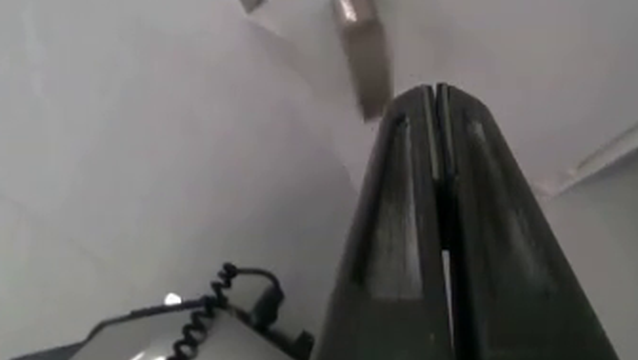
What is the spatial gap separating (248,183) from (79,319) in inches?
13.00

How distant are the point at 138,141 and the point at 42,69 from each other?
0.208 metres

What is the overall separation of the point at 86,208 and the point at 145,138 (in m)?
0.143

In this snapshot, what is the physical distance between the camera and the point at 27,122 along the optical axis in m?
1.055

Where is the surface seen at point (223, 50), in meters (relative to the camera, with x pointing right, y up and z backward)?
(-0.148, 0.207, -0.994)

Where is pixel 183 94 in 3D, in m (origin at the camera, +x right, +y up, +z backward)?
(-0.210, 0.137, -1.003)

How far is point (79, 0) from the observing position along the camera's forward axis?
1059 mm

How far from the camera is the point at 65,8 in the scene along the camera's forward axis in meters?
1.062

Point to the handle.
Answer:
[362, 48]

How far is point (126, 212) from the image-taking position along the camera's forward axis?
100.8 centimetres

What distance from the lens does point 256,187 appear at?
38.08 inches

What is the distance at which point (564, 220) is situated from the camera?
0.893 m

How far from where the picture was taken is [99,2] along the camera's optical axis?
3.453 feet

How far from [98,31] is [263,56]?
28.4 centimetres

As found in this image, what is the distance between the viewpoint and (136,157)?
1010mm
